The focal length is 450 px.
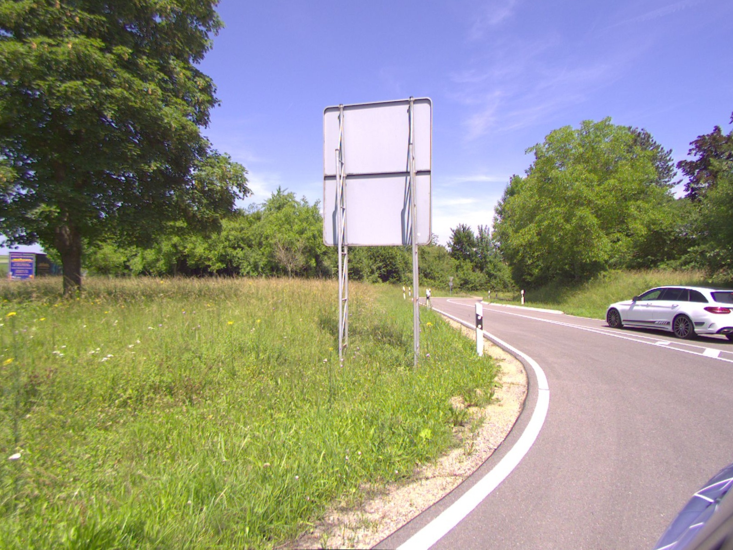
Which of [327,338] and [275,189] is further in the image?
[275,189]

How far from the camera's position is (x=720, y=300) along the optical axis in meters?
12.2

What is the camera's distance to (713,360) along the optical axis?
8.82 metres

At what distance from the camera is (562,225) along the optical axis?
101ft

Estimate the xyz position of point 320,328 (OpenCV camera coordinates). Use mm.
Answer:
(-860, 945, 8351)

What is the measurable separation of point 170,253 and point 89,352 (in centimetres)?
4385

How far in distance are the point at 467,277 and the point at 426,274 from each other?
7.75 m

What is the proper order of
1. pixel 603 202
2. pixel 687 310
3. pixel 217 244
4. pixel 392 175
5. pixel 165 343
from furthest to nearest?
pixel 217 244, pixel 603 202, pixel 687 310, pixel 392 175, pixel 165 343

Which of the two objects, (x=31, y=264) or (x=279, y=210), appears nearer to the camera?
(x=279, y=210)

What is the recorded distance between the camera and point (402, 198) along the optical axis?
8195 millimetres

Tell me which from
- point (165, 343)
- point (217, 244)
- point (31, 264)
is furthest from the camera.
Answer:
point (31, 264)

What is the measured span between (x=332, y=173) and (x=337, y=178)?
586mm

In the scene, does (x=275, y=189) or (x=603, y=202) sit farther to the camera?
(x=275, y=189)

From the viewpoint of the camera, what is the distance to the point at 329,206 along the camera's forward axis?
27.8ft

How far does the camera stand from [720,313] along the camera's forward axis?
12.1m

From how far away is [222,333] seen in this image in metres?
8.04

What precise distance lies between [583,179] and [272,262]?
91.1 ft

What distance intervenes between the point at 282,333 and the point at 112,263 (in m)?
47.0

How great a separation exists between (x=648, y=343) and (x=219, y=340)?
10035mm

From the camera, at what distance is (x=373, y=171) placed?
27.3ft

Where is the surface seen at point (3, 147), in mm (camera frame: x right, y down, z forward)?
(-8663, -2935, 10382)

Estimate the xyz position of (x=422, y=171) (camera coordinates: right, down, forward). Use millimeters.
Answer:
(980, -1773, 8109)

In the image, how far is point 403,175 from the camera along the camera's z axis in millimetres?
8179
